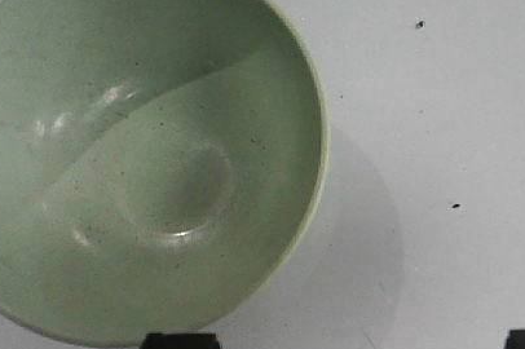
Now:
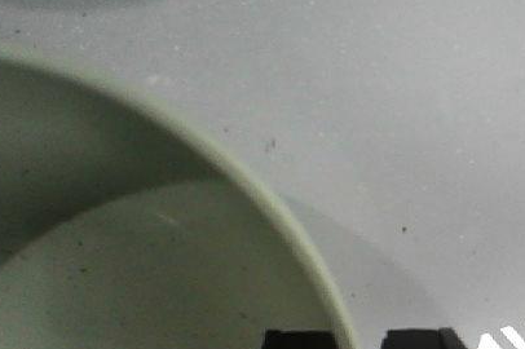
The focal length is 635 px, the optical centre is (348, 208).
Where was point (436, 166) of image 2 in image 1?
[358, 65]
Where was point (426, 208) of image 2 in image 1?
[353, 88]
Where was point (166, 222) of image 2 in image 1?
[211, 92]
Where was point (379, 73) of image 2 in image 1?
[327, 19]
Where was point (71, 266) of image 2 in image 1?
[156, 118]
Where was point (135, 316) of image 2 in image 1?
[190, 145]
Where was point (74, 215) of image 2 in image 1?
[160, 89]
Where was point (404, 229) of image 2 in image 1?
[342, 100]
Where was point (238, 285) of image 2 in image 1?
[250, 126]
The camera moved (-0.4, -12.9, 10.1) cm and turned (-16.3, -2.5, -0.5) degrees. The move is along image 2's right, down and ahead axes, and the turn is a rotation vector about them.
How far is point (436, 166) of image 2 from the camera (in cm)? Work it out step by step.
In image 1: (358, 65)
Lens distortion: small
Corrected for the turn = (358, 65) rotated by (16.3, 2.5, 0.5) degrees = (391, -144)
Parallax in y = -144 − 166 = -310 px
Pixels from centre = -144 − 208 = -352 px
Depth = (focal length × move down − pixels from centre × move ahead) ÷ parallax = (635 × (-12.9) − (-352) × 10.1) ÷ (-310) = (-8191.5 − (-3555.2)) ÷ (-310) = -4636.3 ÷ (-310) = 15.0 cm
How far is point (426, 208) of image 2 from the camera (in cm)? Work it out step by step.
In image 1: (353, 88)
Lens distortion: small
Corrected for the turn = (353, 88) rotated by (16.3, 2.5, 0.5) degrees = (385, -116)
Parallax in y = -116 − 208 = -324 px
Pixels from centre = -116 − 208 = -324 px
Depth = (focal length × move down − pixels from centre × move ahead) ÷ parallax = (635 × (-12.9) − (-324) × 10.1) ÷ (-324) = (-8191.5 − (-3272.4)) ÷ (-324) = -4919.1 ÷ (-324) = 15.2 cm
